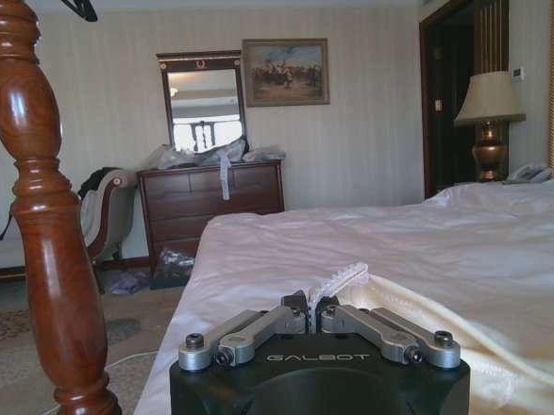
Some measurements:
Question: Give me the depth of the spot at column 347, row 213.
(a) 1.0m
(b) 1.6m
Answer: (b)

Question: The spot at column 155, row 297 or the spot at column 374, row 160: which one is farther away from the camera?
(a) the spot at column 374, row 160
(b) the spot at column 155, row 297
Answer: (a)

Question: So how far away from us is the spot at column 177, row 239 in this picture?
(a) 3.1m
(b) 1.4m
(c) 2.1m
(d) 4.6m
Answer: (a)

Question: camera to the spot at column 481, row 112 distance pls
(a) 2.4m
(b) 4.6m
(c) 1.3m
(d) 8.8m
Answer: (a)

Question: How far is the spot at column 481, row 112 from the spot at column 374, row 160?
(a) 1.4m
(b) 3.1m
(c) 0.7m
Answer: (a)

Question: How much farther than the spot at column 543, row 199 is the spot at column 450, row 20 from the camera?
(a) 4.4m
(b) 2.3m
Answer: (b)

